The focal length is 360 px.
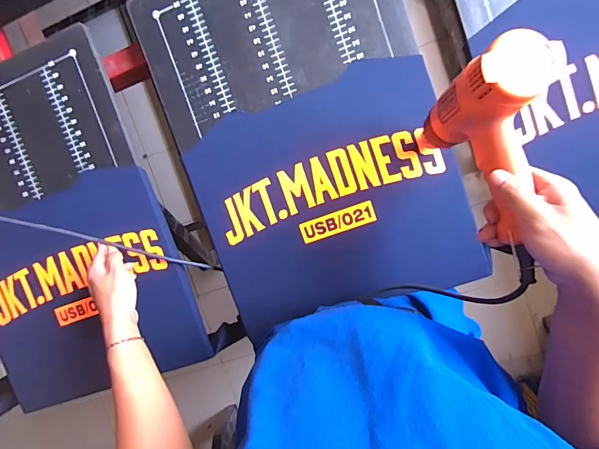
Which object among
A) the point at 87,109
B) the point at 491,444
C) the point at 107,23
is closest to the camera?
the point at 491,444

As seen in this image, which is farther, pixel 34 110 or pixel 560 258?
pixel 34 110

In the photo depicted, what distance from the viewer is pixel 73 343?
0.718 m

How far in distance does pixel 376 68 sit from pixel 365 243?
0.874 feet

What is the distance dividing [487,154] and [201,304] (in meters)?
1.401

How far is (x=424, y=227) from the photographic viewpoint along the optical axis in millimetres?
573

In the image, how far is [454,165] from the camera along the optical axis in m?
0.561

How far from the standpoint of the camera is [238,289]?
601mm

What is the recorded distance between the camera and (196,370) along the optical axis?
4.919 feet

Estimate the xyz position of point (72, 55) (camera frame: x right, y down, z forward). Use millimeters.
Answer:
(-376, -280, 600)

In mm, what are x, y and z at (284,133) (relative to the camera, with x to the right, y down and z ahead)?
(-24, -144, 577)

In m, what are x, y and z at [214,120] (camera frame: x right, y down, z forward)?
(-0.137, -0.168, 0.589)

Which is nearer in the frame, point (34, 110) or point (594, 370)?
point (594, 370)

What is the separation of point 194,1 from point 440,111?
424mm

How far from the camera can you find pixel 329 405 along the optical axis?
1.050 ft

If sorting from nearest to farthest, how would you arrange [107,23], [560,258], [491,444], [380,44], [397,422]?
[491,444] → [397,422] → [560,258] → [380,44] → [107,23]

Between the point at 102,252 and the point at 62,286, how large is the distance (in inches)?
6.53

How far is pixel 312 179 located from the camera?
1.903 feet

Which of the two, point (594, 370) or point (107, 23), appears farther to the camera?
point (107, 23)

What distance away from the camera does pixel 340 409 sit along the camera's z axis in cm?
31.2

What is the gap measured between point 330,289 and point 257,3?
461mm

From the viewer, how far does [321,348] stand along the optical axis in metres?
0.402

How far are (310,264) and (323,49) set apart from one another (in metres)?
0.334
